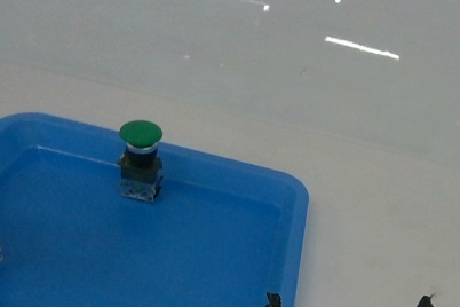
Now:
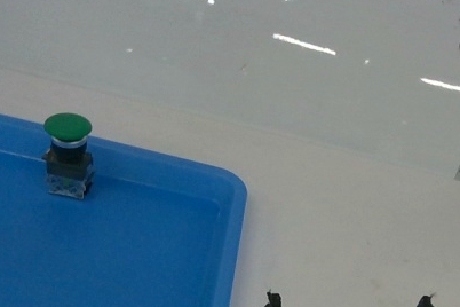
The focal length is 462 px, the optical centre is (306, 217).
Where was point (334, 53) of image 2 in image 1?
[393, 55]
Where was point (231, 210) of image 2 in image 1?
[293, 213]
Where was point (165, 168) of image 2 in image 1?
[228, 173]
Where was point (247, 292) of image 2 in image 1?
[310, 296]
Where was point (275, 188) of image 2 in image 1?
[334, 192]
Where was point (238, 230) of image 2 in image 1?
[300, 234]
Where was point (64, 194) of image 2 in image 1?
[136, 197]
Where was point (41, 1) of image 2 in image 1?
[114, 15]
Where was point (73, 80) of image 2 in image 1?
[142, 89]
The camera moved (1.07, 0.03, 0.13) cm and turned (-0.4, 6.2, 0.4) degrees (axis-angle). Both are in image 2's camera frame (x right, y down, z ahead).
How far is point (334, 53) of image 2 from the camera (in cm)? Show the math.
Match in image 1: (393, 55)
Lens distortion: small
Corrected for the turn = (393, 55) rotated by (0.4, -6.2, -0.4) degrees = (341, 53)
Disparity in x = 341 − 334 = 7 px, too small to triangulate
Estimated depth ≈ 62.1 cm
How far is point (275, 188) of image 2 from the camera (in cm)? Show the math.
Match in image 1: (334, 192)
Lens distortion: small
Corrected for the turn = (334, 192) rotated by (0.4, -6.2, -0.4) degrees = (284, 189)
Disparity in x = 284 − 275 = 9 px, too small to triangulate
Estimated depth ≈ 55.4 cm
